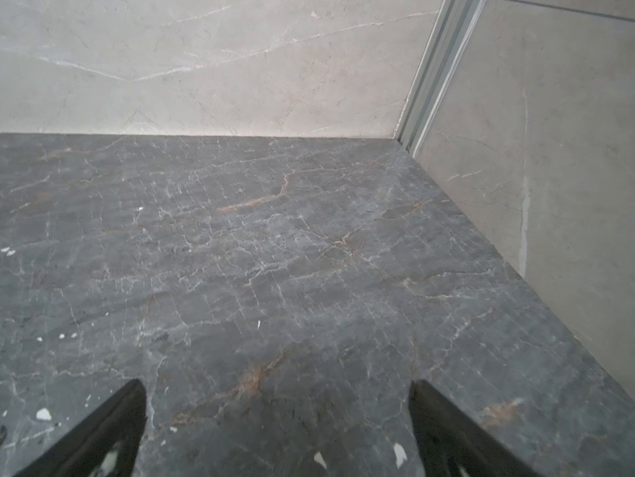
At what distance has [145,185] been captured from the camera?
27.9 centimetres

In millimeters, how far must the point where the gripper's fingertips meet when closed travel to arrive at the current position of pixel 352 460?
96

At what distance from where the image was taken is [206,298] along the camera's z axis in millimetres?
203

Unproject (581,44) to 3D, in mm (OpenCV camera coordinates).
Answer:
(255, -177, 300)

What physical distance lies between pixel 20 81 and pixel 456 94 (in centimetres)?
60.6

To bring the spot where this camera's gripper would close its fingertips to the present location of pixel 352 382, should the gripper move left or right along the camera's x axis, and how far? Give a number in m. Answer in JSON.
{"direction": "right", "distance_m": 0.034}

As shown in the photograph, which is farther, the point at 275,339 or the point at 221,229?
the point at 221,229

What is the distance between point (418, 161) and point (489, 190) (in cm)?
14.2

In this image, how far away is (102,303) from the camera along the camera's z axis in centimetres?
18.2

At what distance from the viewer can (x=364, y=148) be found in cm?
42.7

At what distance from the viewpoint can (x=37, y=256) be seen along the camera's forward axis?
0.641ft

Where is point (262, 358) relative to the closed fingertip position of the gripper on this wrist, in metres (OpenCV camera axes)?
(-0.027, 0.027, 0.088)

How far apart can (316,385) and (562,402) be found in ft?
0.57

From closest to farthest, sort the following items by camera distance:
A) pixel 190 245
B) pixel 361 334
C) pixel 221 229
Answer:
1. pixel 361 334
2. pixel 190 245
3. pixel 221 229

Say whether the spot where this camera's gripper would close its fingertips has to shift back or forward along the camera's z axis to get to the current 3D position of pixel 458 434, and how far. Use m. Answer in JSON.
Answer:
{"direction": "back", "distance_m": 0.019}

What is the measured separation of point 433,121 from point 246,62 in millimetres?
309

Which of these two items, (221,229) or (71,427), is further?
(221,229)

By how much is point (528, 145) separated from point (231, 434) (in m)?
0.41

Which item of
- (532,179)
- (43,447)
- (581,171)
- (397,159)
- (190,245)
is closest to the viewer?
(43,447)

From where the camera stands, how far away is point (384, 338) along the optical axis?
0.21m

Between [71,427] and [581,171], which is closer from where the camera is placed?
[71,427]

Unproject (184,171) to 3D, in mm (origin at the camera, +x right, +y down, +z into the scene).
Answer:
(-165, -77, 310)

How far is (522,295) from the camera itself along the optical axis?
272mm

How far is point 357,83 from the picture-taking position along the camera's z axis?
428mm

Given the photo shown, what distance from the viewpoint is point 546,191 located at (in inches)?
12.94

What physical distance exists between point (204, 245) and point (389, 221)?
20.1 cm

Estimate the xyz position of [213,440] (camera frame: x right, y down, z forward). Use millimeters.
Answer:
(-60, 107, 145)
